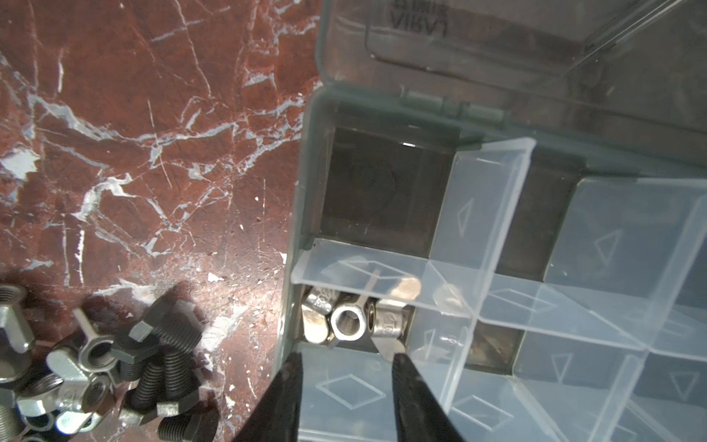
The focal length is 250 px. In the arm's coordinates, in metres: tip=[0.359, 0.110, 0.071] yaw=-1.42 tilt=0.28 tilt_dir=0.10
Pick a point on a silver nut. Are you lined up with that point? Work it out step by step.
Silver nut: pixel (347, 323)
Where the gripper would land: (346, 312)
Gap right in the image: about 0.001 m
Gap up in the image: about -0.008 m
Image right, in the arm's axes = (cos(yaw), sin(yaw)) = (cos(-1.42), sin(-1.42)) = (0.150, -0.989)
Image up, in the arm's axes = (-sin(yaw), cos(yaw)) = (0.989, 0.150)
Move = gap right * image right + gap up * image up = 0.001 * (0.150, -0.989) + (-0.008) * (0.989, 0.150) = (-0.008, -0.002) m
Goal = tip + move = (0.359, 0.110) + (-0.008, -0.002) = (0.351, 0.108) m
Distance to move = sqrt((-0.008)^2 + (-0.002)^2) = 0.008 m
Lined up (within 0.02 m)? 0.008 < 0.02, so yes
